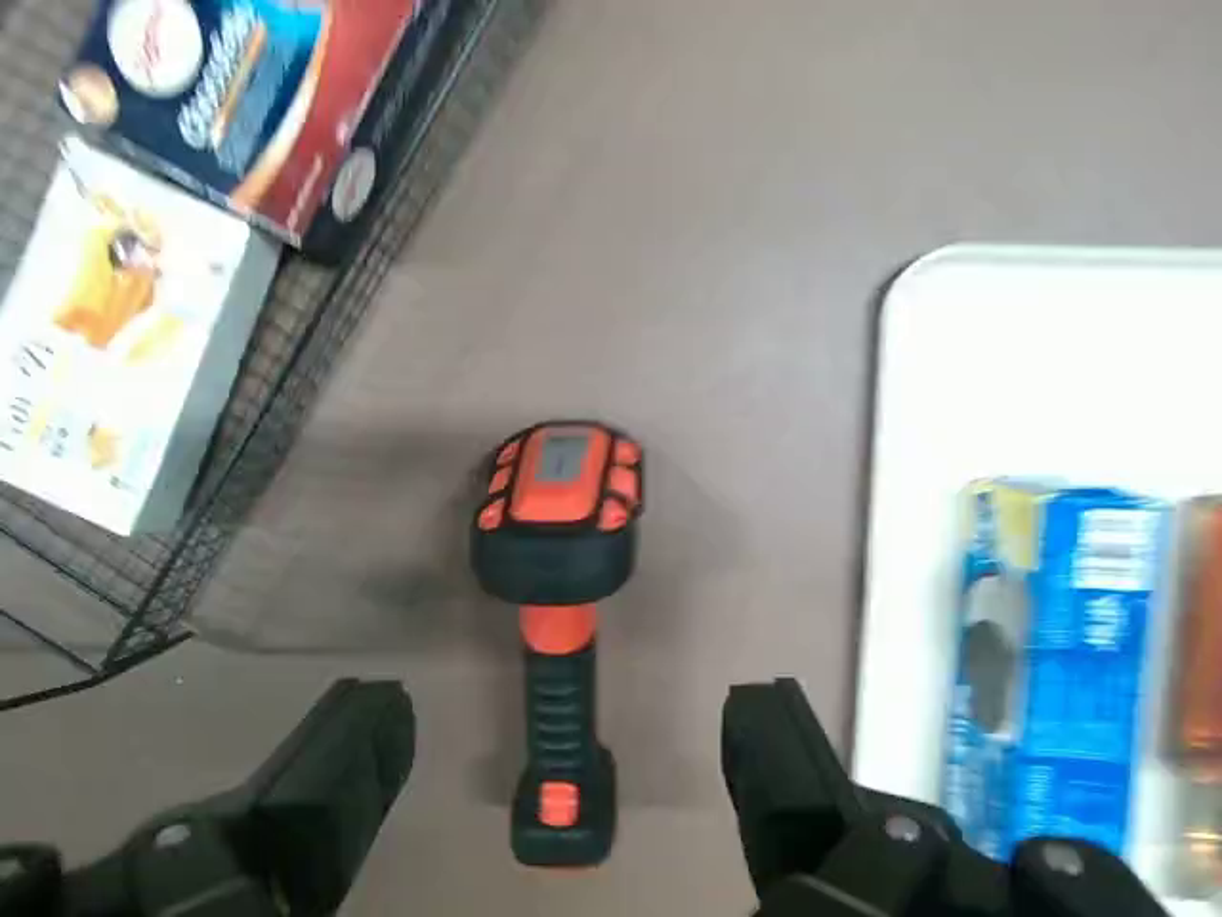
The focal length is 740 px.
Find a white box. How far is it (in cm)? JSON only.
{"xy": [126, 335], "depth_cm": 32.0}
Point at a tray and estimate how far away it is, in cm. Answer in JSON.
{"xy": [1039, 354], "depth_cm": 34.6}
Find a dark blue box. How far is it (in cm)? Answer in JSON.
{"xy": [258, 98], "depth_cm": 29.9}
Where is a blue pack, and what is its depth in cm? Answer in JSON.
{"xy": [1072, 671], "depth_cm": 30.7}
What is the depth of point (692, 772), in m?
0.38
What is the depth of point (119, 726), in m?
0.39
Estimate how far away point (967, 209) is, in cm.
34.2
